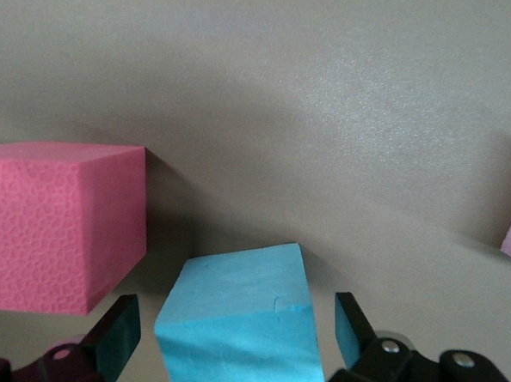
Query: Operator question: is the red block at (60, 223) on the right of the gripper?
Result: no
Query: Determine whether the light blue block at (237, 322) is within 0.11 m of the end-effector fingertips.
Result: yes
